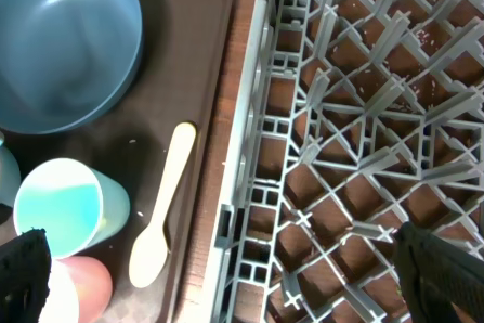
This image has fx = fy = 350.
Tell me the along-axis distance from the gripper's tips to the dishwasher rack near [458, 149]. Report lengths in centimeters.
approx. 19.7 centimeters
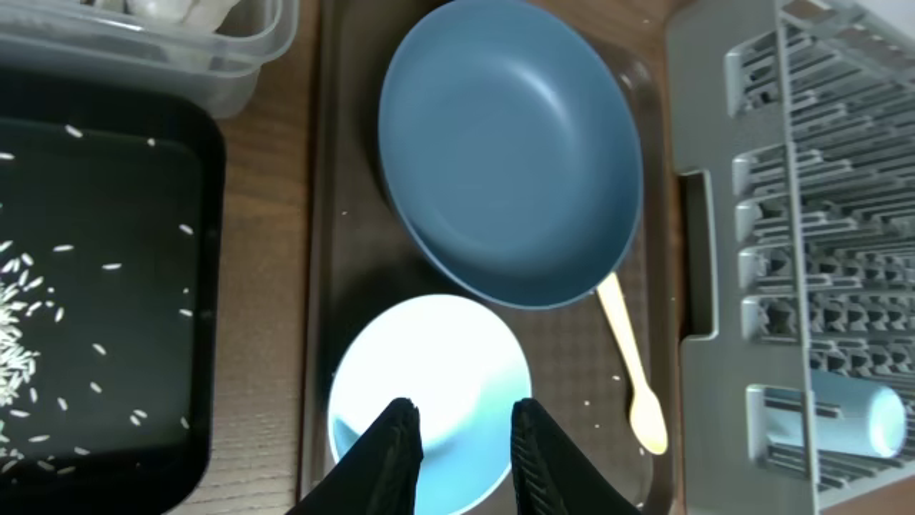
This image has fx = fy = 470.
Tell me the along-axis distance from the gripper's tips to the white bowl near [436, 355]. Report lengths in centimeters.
approx. 16.5 centimeters
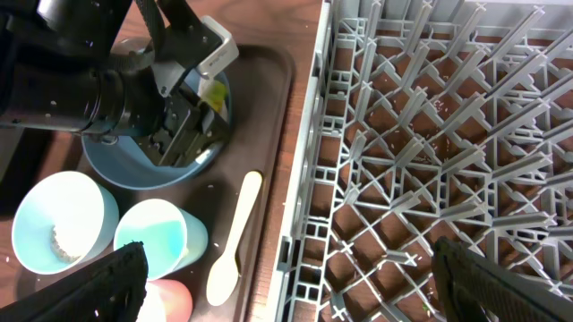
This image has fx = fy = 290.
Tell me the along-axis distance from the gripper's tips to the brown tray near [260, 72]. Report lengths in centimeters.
approx. 36.0 centimeters
